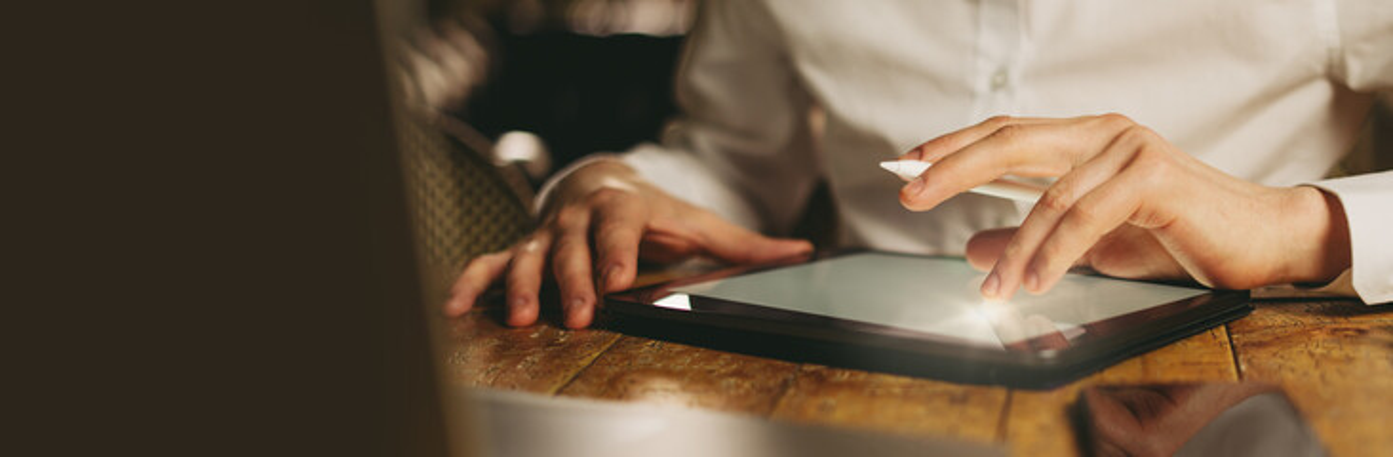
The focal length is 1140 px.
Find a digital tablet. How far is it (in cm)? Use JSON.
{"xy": [923, 315], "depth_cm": 45.7}
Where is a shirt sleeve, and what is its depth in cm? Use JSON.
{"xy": [1367, 231], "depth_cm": 53.7}
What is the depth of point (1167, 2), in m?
0.638
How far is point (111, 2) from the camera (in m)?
0.238
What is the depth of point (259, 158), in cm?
24.2
